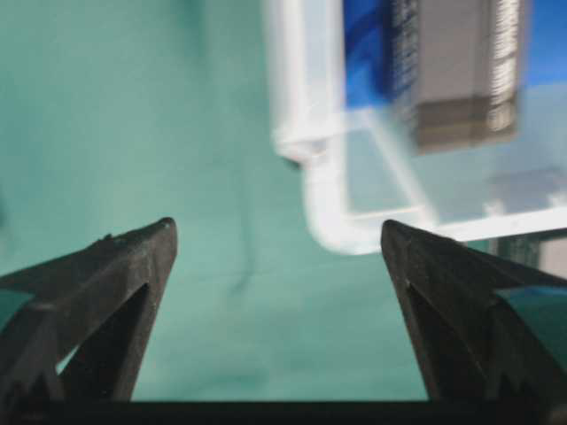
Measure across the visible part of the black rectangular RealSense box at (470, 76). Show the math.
Physical span ~ 6.3 cm
Endpoints: (393, 76), (519, 76)
Span in pixels = 519 - 393 = 126 px
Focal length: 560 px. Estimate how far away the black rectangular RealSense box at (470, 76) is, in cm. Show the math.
Distance from the camera = focal length * physical span / span in pixels = 560 * 6.3 / 126 = 28.0 cm
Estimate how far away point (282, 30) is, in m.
0.212
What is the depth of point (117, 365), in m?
0.129
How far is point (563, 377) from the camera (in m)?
0.087
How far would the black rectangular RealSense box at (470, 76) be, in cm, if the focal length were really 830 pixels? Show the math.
Distance from the camera = focal length * physical span / span in pixels = 830 * 6.3 / 126 = 41.5 cm
